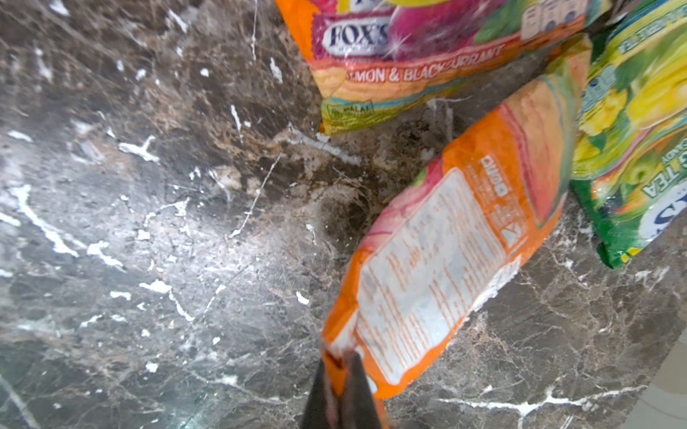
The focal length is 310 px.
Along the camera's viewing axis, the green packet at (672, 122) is 18.7 cm out.
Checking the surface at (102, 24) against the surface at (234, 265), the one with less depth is the surface at (102, 24).
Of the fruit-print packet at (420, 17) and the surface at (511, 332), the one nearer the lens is the fruit-print packet at (420, 17).
